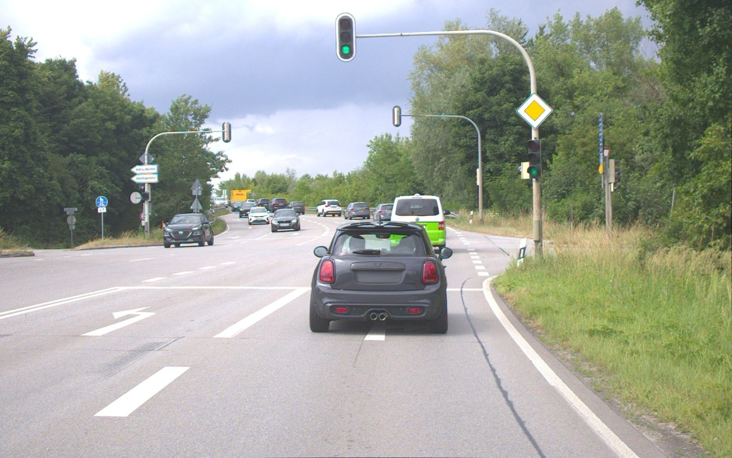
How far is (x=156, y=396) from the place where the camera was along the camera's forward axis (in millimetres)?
10718

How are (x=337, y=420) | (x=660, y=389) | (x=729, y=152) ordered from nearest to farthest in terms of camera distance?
(x=337, y=420)
(x=660, y=389)
(x=729, y=152)

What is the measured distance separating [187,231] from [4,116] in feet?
55.9

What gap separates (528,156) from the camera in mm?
78778

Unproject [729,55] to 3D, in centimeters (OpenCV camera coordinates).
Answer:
(726, -333, 2590)

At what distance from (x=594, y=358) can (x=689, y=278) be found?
7.29m

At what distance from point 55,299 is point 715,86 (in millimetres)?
13248

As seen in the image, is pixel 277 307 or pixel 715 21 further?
pixel 715 21

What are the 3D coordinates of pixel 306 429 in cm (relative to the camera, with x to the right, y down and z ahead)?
(-40, 143, 919)

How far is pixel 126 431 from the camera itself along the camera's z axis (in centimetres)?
906

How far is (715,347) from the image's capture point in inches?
529

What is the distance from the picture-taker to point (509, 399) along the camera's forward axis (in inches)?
425

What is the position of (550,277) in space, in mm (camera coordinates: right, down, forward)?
(3696, 1040, 25866)

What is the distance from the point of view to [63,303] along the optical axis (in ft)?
70.5

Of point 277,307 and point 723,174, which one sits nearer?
point 277,307

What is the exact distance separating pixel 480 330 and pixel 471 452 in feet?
28.0

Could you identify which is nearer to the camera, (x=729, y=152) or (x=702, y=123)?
(x=729, y=152)

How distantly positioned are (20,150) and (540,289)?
49825 millimetres

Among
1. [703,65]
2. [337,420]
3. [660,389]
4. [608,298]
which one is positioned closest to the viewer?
[337,420]

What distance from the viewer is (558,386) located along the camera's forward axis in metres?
11.6

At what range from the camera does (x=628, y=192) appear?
57548 mm

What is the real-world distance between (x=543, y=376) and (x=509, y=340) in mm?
3405

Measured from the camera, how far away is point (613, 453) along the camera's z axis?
8.41 m
